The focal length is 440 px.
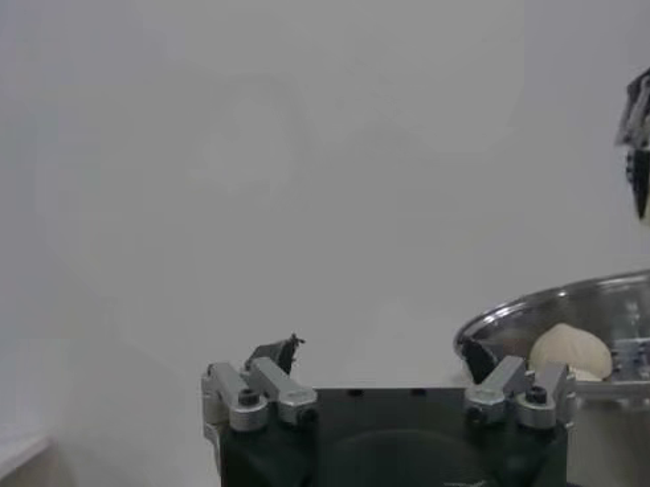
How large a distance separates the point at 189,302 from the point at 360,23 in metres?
0.503

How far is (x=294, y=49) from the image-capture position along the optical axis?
66.2 centimetres

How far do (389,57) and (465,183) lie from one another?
0.224 meters

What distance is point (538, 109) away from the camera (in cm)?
65.0

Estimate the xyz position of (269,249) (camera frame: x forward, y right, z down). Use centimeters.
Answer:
(68.9, -8.5, 0.9)

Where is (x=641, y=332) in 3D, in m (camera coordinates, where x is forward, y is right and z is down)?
(0.424, 0.327, 0.092)

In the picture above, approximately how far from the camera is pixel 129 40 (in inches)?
26.39

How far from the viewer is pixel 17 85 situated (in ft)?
2.235

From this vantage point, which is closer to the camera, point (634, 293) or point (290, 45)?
point (634, 293)

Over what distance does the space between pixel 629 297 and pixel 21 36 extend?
0.881 m

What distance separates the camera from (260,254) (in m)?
0.690

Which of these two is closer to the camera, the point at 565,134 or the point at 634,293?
the point at 634,293

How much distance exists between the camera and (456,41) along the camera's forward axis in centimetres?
65.0

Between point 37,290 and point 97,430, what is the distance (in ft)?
0.797

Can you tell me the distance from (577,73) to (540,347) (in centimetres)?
46.7

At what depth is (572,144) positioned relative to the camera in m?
0.650

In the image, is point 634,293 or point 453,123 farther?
point 453,123

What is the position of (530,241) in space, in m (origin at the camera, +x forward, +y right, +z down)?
(0.661, 0.323, -0.003)

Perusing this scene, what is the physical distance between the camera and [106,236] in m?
0.697

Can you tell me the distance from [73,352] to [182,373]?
0.173m

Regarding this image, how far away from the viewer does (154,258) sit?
69.7 centimetres
